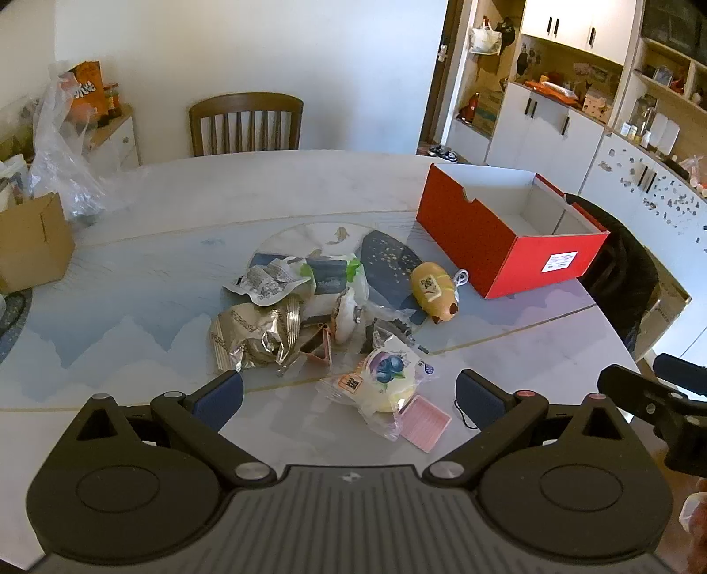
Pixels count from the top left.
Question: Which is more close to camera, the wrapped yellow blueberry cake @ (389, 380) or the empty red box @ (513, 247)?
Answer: the wrapped yellow blueberry cake

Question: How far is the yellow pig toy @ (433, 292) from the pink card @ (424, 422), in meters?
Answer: 0.147 m

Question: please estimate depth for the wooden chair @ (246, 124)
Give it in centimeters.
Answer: 117.9 cm

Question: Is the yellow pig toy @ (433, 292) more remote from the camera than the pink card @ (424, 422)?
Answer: yep

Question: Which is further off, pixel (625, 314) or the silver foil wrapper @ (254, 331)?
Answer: pixel (625, 314)

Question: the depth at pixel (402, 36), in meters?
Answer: 1.067 m

